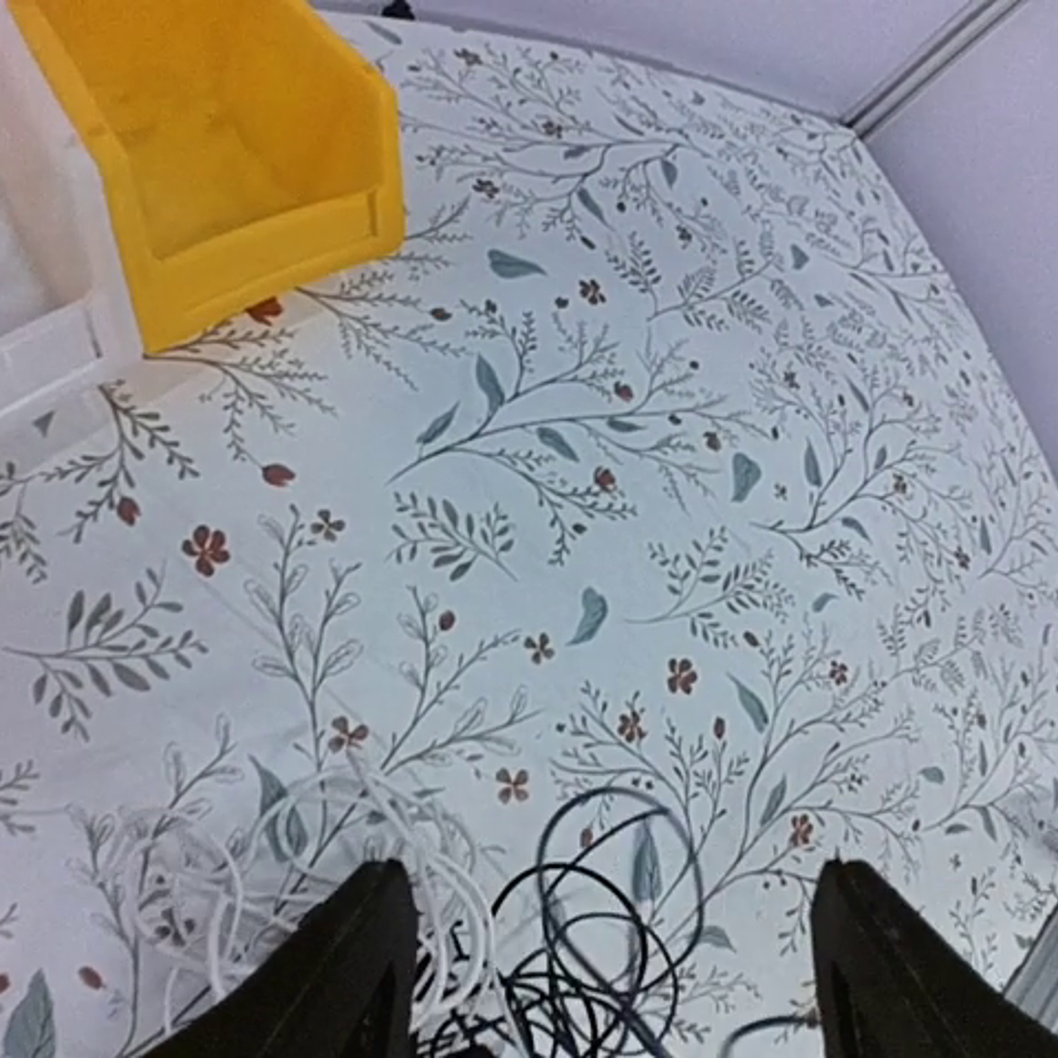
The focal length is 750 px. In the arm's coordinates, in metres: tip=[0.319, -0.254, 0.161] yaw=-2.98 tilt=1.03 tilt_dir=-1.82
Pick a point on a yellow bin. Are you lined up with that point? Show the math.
Yellow bin: at (239, 131)
Where the gripper would land if lowered straight down: (338, 866)
Error right in the picture ~ -0.107 m
Error up in the picture ~ 0.298 m
Picture right, in the arm's axes = (cos(yaw), sin(yaw)) = (cos(-2.98), sin(-2.98)) = (-0.987, -0.161)
Picture up, in the arm's axes = (-sin(yaw), cos(yaw)) = (0.161, -0.987)
Move = error right * picture right + error up * picture up = -0.107 * (-0.987, -0.161) + 0.298 * (0.161, -0.987) = (0.154, -0.277) m
Goal = tip + move = (0.319, -0.254) + (0.154, -0.277) = (0.473, -0.531) m
Distance to move = sqrt(0.154**2 + (-0.277)**2) = 0.317 m
Lined up (within 0.02 m)? 0.317 >= 0.02, so no
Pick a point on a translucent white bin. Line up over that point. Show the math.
Translucent white bin: at (49, 340)
Where the gripper would land if lowered straight down: (338, 866)
Error right in the picture ~ -0.127 m
Error up in the picture ~ 0.134 m
Picture right, in the arm's axes = (cos(yaw), sin(yaw)) = (cos(-2.98), sin(-2.98)) = (-0.987, -0.161)
Picture up, in the arm's axes = (-sin(yaw), cos(yaw)) = (0.161, -0.987)
Move = error right * picture right + error up * picture up = -0.127 * (-0.987, -0.161) + 0.134 * (0.161, -0.987) = (0.147, -0.112) m
Goal = tip + move = (0.319, -0.254) + (0.147, -0.112) = (0.466, -0.366) m
Distance to move = sqrt(0.147**2 + (-0.112)**2) = 0.185 m
Already lined up (within 0.02 m)? 0.185 >= 0.02, so no
